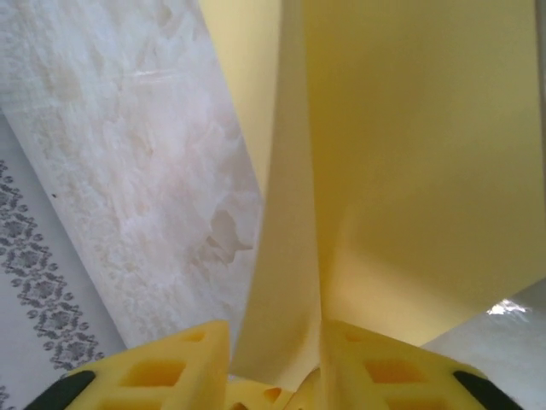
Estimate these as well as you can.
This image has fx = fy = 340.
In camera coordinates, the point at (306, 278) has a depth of 11.5 centimeters.
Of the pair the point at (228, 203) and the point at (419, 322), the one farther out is the point at (228, 203).
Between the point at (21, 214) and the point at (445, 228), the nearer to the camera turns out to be the point at (445, 228).
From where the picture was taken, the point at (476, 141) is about 7.7 centimeters away.
